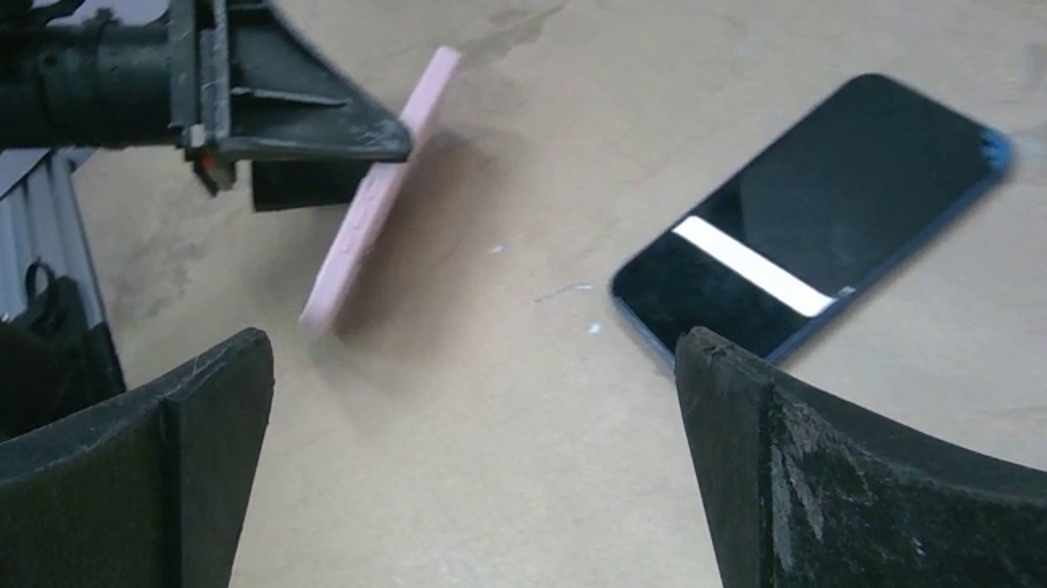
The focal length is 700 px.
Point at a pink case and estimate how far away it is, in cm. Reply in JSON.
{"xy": [380, 186], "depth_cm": 31.0}
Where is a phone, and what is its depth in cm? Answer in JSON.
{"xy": [864, 179], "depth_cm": 26.7}
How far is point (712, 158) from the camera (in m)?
0.313
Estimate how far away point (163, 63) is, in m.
0.305
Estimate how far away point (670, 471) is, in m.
0.257
